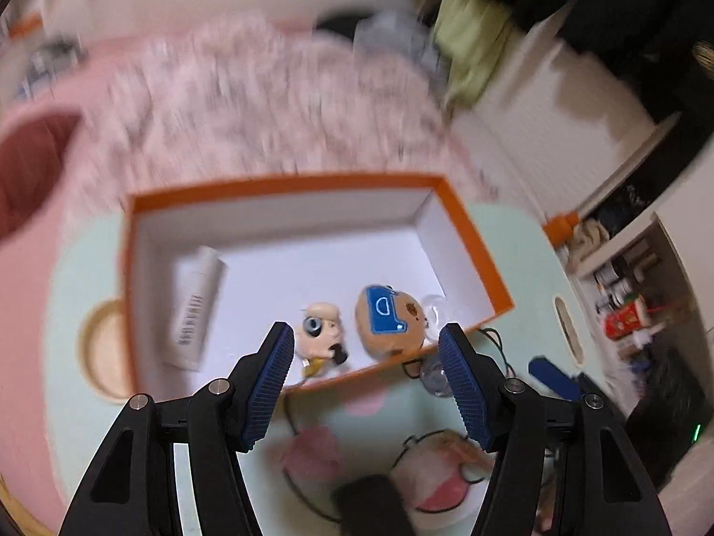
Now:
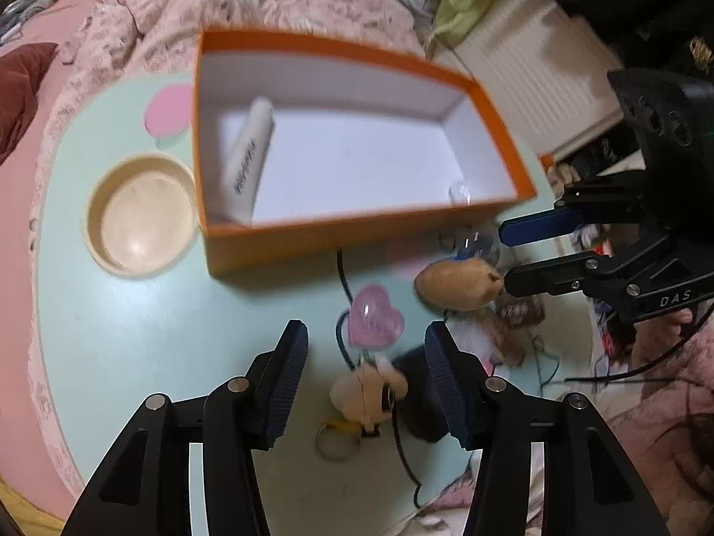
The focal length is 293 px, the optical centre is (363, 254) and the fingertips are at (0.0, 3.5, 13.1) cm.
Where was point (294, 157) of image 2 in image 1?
[244, 301]
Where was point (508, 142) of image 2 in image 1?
[484, 245]
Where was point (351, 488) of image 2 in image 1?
out of view
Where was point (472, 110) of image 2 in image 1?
[442, 210]
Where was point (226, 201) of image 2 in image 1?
[173, 352]
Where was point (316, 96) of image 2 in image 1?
[270, 229]
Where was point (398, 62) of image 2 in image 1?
[347, 182]
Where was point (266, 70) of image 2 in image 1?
[210, 217]
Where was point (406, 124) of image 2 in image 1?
[375, 235]
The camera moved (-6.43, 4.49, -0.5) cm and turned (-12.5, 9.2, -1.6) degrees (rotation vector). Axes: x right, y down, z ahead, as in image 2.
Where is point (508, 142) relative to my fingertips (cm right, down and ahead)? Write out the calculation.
In image 1: (484, 245)
Lens distortion: too large to triangulate
Estimated depth ≈ 22.0 cm
Right of the camera ≈ 12.7 cm
Down from the camera ≈ -9.8 cm
From the fingertips = (right, down, depth) - fingertips = (12.7, -9.8, 22.0) - (0.0, 3.5, 13.1) = (12.7, -13.3, 8.9) cm
Would closing now pinch that exact spot? no
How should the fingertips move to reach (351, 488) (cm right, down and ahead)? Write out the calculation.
In image 1: out of view, so can't triangulate
Estimated depth ≈ 13.7 cm
Right of the camera ≈ -0.8 cm
Down from the camera ≈ 14.4 cm
From the fingertips = (right, down, depth) - fingertips = (-0.8, 14.4, 13.7) - (0.0, 3.5, 13.1) = (-0.8, 10.9, 0.6) cm
Would closing now pinch that exact spot? no
